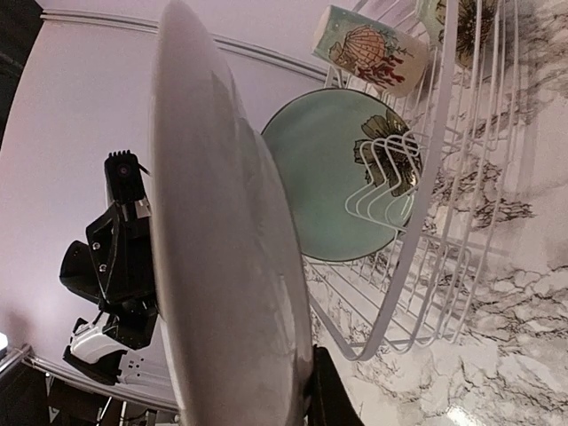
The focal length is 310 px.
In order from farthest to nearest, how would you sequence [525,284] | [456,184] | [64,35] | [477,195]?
1. [64,35]
2. [456,184]
3. [477,195]
4. [525,284]

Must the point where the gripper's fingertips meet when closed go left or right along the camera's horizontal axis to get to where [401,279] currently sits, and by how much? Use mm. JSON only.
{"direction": "right", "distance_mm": 72}

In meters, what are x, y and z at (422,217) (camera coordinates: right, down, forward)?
(0.084, 0.004, 0.164)

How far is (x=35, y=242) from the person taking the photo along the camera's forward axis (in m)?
0.661

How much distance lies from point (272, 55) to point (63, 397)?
1.281m

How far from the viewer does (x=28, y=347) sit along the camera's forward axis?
652 millimetres

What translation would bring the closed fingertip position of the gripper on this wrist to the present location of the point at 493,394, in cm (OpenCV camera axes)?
(16.2, 8.7, 6.7)

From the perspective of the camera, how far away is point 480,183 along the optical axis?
0.797 feet

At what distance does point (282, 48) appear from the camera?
0.737 m

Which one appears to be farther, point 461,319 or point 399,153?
point 399,153

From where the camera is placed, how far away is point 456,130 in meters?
0.289

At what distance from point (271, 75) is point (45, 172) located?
67.0 centimetres

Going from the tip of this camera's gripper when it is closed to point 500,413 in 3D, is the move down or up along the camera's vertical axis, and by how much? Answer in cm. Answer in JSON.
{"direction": "down", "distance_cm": 9.6}

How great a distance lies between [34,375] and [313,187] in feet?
15.445

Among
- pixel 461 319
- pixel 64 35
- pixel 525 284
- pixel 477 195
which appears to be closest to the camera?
pixel 525 284

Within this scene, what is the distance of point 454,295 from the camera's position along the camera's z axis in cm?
24.1

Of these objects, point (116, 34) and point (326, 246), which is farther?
point (116, 34)

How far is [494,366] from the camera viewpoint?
171 millimetres

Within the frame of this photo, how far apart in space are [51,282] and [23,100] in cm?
52.9

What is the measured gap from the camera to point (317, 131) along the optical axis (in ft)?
1.155

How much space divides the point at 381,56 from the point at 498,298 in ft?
0.978

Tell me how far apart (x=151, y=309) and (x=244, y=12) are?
722 millimetres

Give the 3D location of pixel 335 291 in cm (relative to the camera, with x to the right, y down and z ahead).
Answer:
(9.5, 13.0, 47.3)

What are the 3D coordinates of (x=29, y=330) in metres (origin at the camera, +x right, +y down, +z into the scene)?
(-0.740, 0.360, 0.659)

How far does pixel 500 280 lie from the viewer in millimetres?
195

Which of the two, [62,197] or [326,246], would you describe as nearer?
[326,246]

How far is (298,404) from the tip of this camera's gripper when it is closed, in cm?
3.1
